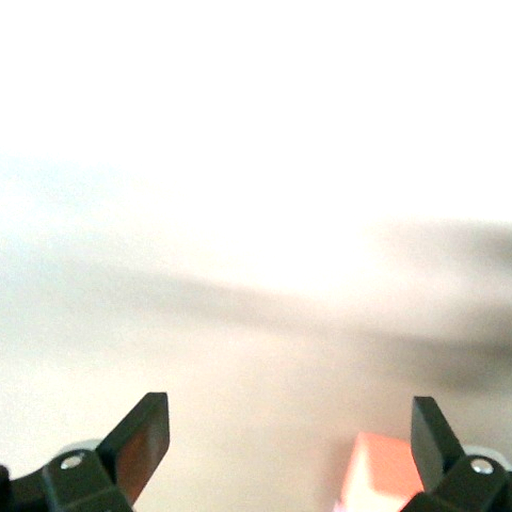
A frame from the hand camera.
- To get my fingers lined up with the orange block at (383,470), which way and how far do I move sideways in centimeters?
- 5.1 cm to the right
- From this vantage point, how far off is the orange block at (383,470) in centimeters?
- 25.4 cm
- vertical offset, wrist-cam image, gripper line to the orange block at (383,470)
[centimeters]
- 7.5 cm down
